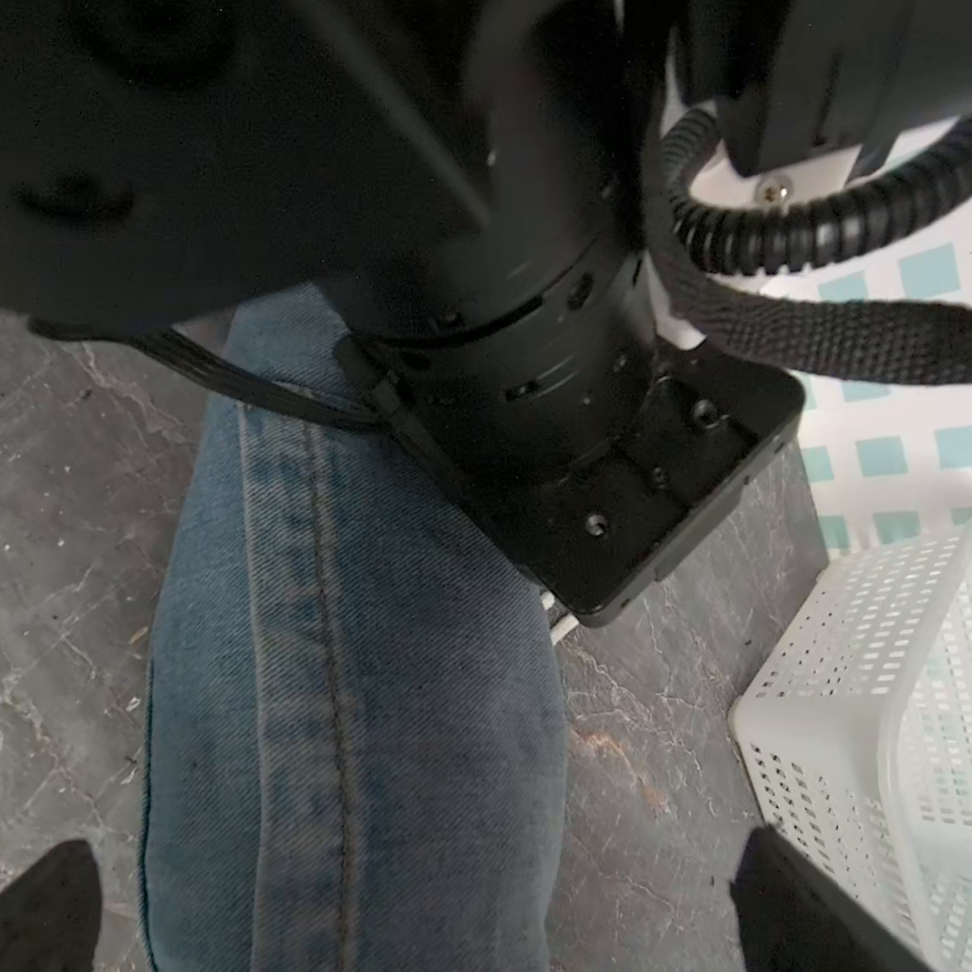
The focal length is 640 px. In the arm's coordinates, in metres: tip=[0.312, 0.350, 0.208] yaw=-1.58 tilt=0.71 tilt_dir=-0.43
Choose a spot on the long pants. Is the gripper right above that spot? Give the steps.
Long pants: at (348, 710)
Spot straight below the gripper: (267, 732)
Offset right in the image ≈ 0.002 m
Offset up in the image ≈ 0.021 m
Image right, in the arm's axes = (cos(yaw), sin(yaw)) = (cos(-1.58), sin(-1.58)) = (-0.009, -1.000)
Image up, in the arm's axes = (-sin(yaw), cos(yaw)) = (1.000, -0.009)
Move = offset right × image right + offset up × image up = 0.002 × (-0.009, -1.000) + 0.021 × (1.000, -0.009) = (0.021, -0.002) m
Target = tip + move = (0.312, 0.350) + (0.021, -0.002) = (0.333, 0.348) m
Length of the move = √(0.021² + (-0.002)²) = 0.021 m
Lined up (within 0.02 m)? 0.021 ≥ 0.02, so no
